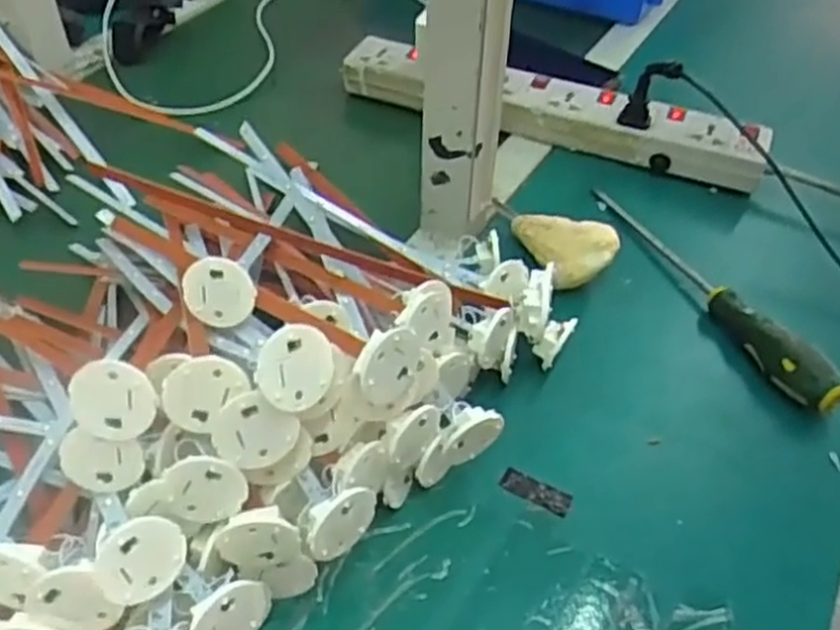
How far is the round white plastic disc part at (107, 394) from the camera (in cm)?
35.9
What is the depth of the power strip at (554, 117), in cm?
71.7
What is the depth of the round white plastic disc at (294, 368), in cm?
35.7
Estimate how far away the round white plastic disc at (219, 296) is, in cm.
42.5
